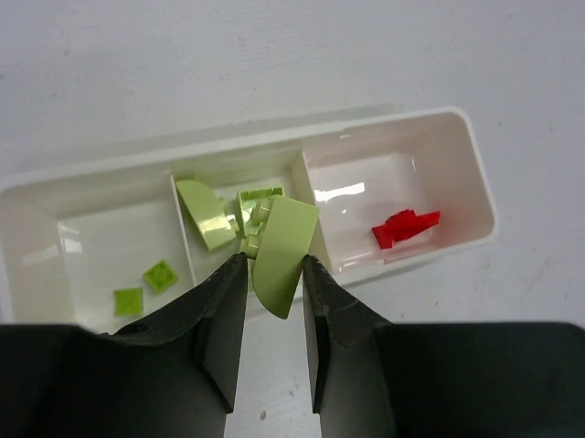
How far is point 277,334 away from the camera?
0.259m

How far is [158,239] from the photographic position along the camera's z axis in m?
0.245

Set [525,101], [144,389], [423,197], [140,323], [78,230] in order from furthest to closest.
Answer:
[525,101] > [423,197] > [78,230] > [140,323] > [144,389]

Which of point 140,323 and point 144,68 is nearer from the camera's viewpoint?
point 140,323

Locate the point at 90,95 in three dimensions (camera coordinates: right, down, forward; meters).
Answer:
(-0.146, -0.092, 0.252)

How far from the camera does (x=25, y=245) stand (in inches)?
7.64

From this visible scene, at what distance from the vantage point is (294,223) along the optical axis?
0.141 meters

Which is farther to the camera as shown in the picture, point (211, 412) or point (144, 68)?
point (144, 68)

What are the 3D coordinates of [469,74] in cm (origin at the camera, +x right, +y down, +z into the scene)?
(16.2, -14.0, 33.0)

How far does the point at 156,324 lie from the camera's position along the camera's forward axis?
0.254 ft

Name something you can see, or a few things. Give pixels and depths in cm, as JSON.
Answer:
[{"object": "white tray", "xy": [477, 178], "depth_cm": 24.8}, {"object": "curved lime-green lego", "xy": [279, 251], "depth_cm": 13.9}]

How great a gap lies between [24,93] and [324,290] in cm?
26.3

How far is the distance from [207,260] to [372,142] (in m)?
0.147

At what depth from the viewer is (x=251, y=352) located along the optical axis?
0.831 ft

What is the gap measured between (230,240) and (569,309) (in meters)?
0.311

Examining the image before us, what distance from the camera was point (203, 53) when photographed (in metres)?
0.275

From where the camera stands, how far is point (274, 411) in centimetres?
25.1

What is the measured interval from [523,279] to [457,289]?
6.8 centimetres
